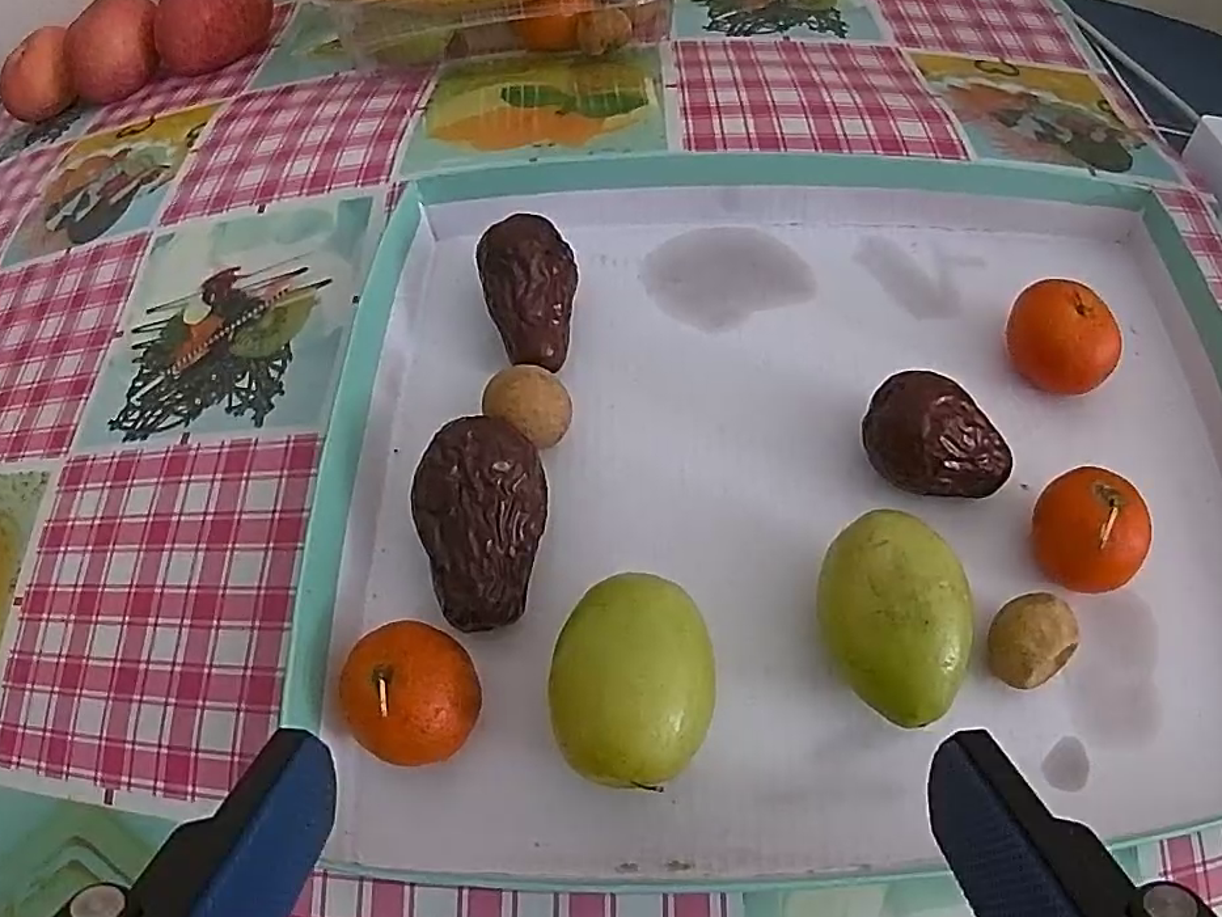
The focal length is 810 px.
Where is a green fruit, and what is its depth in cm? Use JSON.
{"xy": [895, 598], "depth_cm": 17.9}
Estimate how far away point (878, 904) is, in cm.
18.0
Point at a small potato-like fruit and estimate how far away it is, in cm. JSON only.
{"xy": [524, 396], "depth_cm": 22.7}
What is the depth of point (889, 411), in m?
0.213
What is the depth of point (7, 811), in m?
0.197
